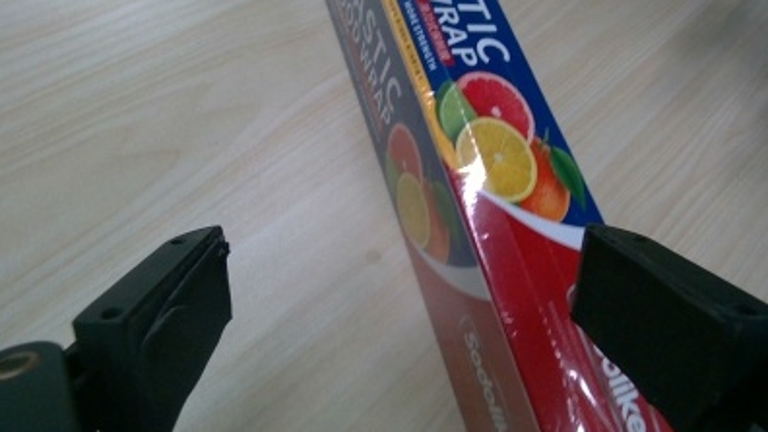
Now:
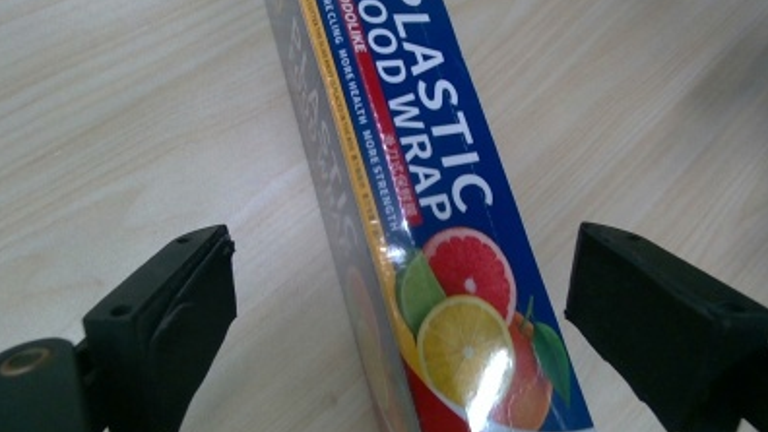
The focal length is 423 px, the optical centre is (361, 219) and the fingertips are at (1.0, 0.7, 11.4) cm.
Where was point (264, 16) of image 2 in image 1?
out of view
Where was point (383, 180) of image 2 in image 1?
[422, 34]
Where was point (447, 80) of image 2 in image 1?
out of view
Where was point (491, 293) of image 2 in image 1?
[514, 120]
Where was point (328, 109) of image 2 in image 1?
out of view
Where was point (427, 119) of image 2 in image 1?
out of view
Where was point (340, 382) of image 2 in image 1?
[382, 242]
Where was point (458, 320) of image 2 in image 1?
[488, 134]
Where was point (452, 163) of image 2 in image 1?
[476, 29]
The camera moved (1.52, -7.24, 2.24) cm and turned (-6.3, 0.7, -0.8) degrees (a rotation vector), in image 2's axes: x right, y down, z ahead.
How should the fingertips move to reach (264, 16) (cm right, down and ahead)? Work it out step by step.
In image 1: out of view, so can't triangulate
Depth: about 19.0 cm
Right of the camera = (x - centre x) * depth / focal length = (264 - 361) * 19.0 / 423 = -4.4 cm
Down from the camera = (y - centre y) * depth / focal length = (16 - 219) * 19.0 / 423 = -9.1 cm
From the fingertips = (right, down, depth) - fingertips = (-4.4, -9.1, 19.0) - (1.0, 0.7, 11.4) = (-5.4, -9.8, 7.6) cm
Between the fingers? no
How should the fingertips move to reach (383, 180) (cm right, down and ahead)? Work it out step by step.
In image 1: (422, 34)
Lens distortion: small
Corrected for the turn = (422, 34) rotated by (6.3, -0.7, 0.8) degrees = (423, -23)
Disparity in y = -23 - 180 = -203 px
Pixels from centre = -23 - 219 = -242 px
Depth = (focal length * move down - pixels from centre * move ahead) / disparity = (423 * (-7.24) - (-242) * 2.24) / (-203) = (-3062.52 - (-542.08)) / (-203) = -2520.44 / (-203) = 12.4 cm
Right of the camera = (x - centre x) * depth / focal length = (383 - 361) * 12.4 / 423 = 0.6 cm
Down from the camera = (y - centre y) * depth / focal length = (180 - 219) * 12.4 / 423 = -1.1 cm
From the fingertips = (right, down, depth) - fingertips = (0.6, -1.1, 12.4) - (1.0, 0.7, 11.4) = (-0.4, -1.8, 1.0) cm
Between the fingers? no
